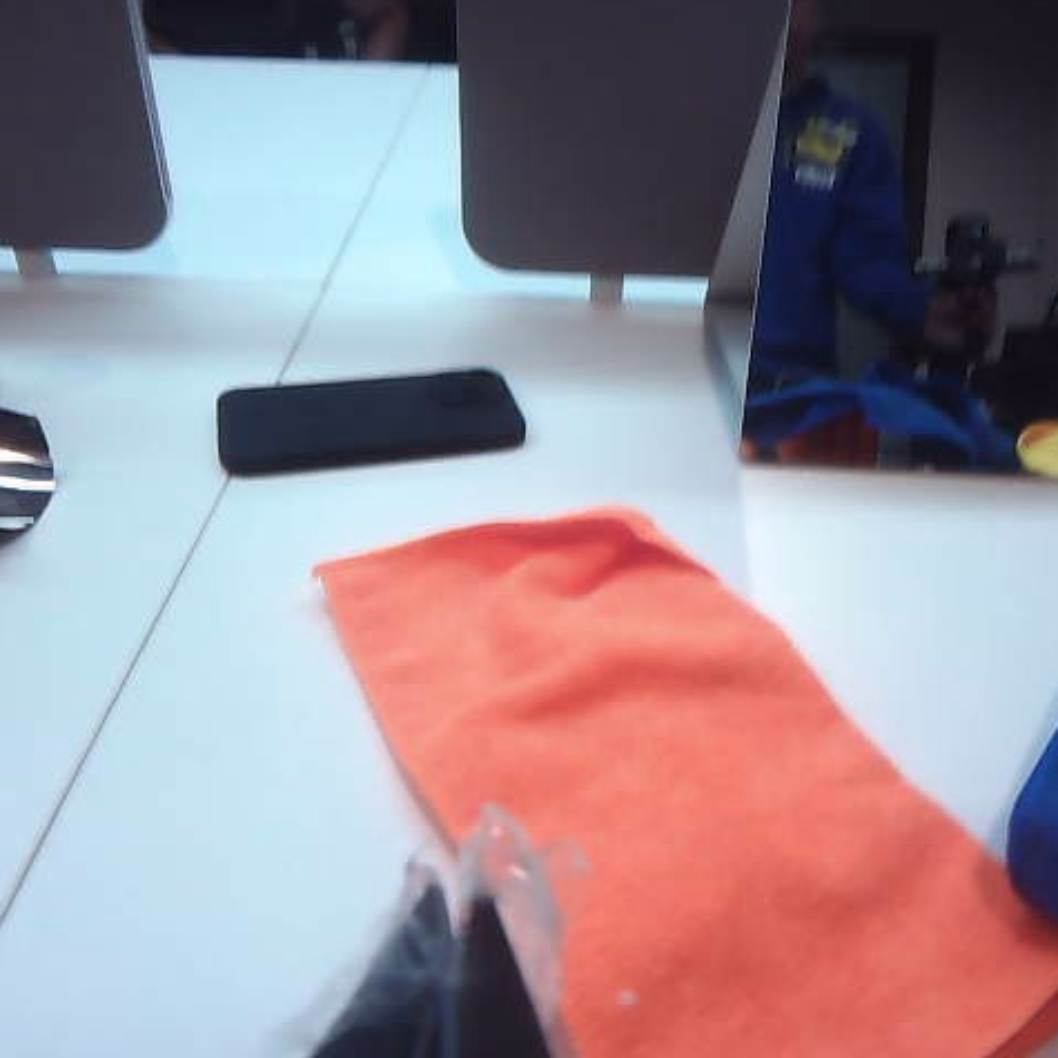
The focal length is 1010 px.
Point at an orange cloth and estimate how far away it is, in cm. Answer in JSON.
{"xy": [778, 900], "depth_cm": 30.6}
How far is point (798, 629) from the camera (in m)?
0.44
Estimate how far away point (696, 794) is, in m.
0.34
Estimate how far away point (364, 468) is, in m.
0.53
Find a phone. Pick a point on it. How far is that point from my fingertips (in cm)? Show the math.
Where the fingertips would meet: at (452, 931), depth ≈ 9.5 cm
Phone: at (366, 422), depth ≈ 54.8 cm
Ahead = object depth − fingertip depth = 54.8 − 9.5 = 45.3 cm
Right of the fingertips ≈ -9.1 cm
Down from the fingertips ≈ -9.4 cm
Distance = √(ahead² + right² + down²) = √(45.3² + (-9.1)² + (-9.4)²) = 47.2 cm
